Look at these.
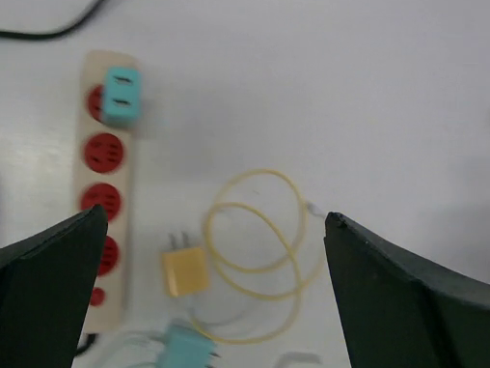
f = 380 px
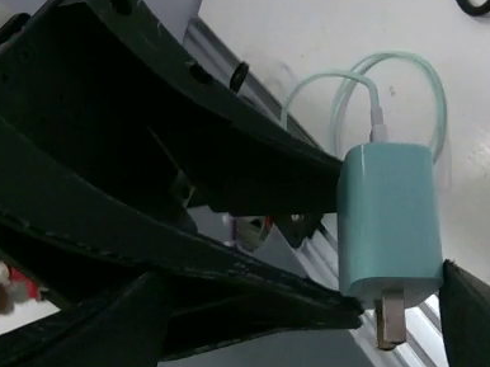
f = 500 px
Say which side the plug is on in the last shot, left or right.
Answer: right
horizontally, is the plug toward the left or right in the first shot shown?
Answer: left
